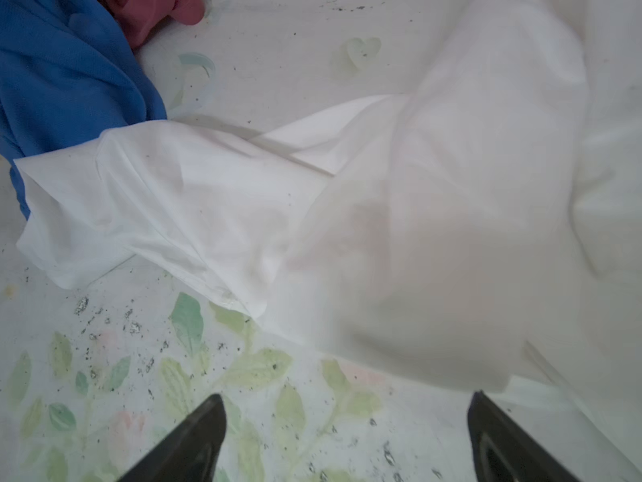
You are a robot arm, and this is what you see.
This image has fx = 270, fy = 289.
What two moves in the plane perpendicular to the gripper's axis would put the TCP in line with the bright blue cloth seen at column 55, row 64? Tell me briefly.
The offset is 27.6 cm left and 12.4 cm up.
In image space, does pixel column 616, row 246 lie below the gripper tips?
No.
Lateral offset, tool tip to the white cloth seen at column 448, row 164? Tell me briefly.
That's 6.0 cm right.
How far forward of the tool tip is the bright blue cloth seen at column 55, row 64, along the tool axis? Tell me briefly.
About 25.0 cm along the axis.
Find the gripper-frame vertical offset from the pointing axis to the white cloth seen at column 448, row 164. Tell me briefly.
You need 6.1 cm up.
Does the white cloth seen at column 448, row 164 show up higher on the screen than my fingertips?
Yes.
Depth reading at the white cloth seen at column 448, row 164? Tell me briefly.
Close to 15.3 cm.
